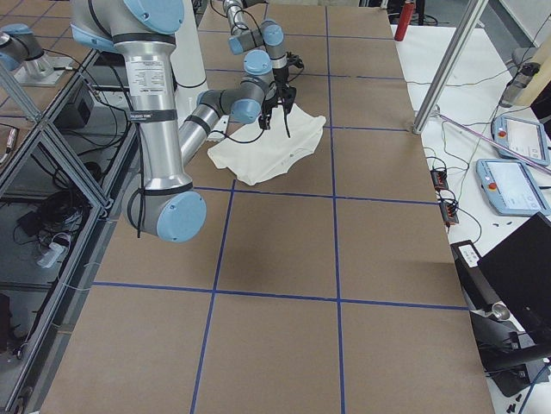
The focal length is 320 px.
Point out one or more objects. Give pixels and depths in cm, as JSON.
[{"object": "red cylinder bottle", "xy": [401, 29], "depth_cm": 205.0}, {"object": "aluminium side frame", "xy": [60, 163], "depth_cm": 172.4}, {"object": "aluminium frame post", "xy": [473, 14], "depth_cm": 102.0}]
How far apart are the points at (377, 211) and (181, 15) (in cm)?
90.8
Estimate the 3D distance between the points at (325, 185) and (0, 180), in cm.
136.4
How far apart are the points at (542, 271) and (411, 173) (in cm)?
59.5
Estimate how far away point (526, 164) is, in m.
1.419
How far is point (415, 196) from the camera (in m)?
1.239
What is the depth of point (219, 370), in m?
0.891
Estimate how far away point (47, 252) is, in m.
1.850
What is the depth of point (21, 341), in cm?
159.3
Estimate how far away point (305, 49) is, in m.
1.848
